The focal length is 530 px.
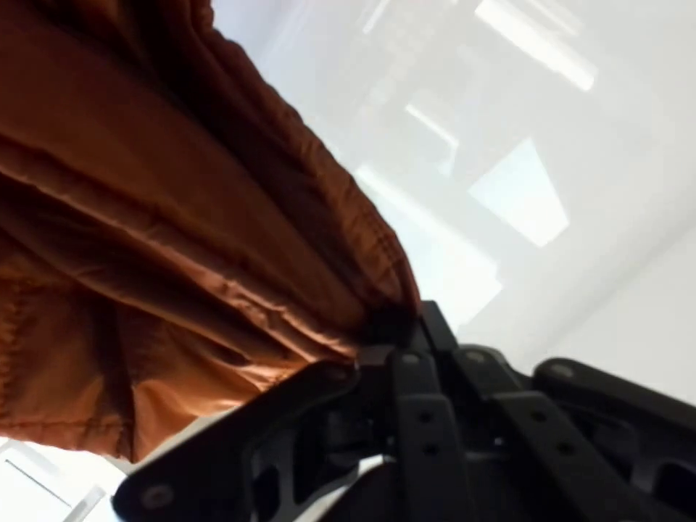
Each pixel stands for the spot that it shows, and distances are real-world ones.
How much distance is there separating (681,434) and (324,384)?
69 mm

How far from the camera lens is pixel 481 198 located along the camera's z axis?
0.983 meters

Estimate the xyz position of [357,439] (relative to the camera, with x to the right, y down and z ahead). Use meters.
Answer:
(0.002, 0.042, 0.124)

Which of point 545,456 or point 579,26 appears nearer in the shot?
point 545,456

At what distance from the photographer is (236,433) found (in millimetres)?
99

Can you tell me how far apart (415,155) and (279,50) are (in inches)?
12.46

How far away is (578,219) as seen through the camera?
950 mm

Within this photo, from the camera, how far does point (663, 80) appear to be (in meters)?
0.800

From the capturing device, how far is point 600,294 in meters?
1.016

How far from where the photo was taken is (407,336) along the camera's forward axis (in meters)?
0.145

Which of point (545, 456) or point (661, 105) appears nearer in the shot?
point (545, 456)

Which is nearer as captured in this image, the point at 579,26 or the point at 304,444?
the point at 304,444

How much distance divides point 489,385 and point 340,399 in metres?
0.033

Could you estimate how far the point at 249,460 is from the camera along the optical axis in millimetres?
93

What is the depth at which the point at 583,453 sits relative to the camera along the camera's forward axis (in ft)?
0.293

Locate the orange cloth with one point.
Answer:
(141, 239)

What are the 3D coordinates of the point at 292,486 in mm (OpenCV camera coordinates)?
(-12, 48, 112)

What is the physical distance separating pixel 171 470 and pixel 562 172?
0.930m
